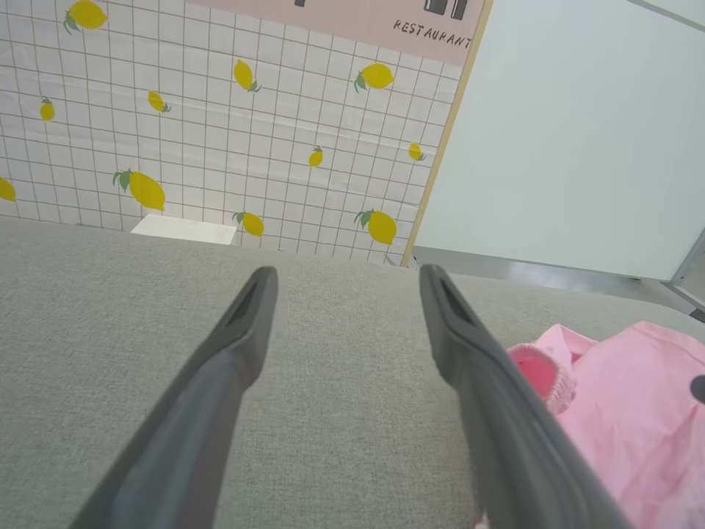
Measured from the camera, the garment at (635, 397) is 261 mm away.
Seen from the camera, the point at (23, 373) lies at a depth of 204 mm.
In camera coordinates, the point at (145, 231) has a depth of 783 mm.
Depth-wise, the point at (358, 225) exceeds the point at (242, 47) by 236 mm.
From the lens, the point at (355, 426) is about 229 mm away.
